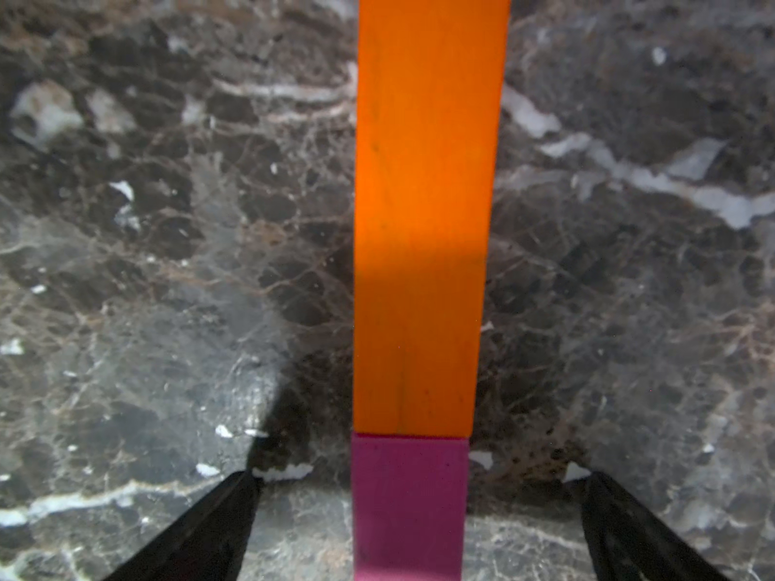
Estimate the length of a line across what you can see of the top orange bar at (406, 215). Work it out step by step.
Physical size ≈ 2.8 cm
Opposite edges: (355, 214), (489, 218)
Size in pixels = √((489 − 355)² + (218 − 214)²) = 134 px
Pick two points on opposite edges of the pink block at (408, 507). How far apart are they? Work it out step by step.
Physical size ≈ 2.8 cm
Opposite edges: (353, 507), (465, 509)
Size in pixels = √((465 − 353)² + (509 − 507)²) = 112 px
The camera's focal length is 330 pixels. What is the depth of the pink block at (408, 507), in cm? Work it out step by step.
Distance from the camera = focal length × physical size ÷ size in pixels = 330 × 2.8 ÷ 112 = 8.2 cm
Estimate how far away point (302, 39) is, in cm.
7.5
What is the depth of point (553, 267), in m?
0.09
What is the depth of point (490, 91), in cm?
6.4
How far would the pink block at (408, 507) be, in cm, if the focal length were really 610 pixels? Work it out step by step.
Distance from the camera = focal length × physical size ÷ size in pixels = 610 × 2.8 ÷ 112 = 15.2 cm
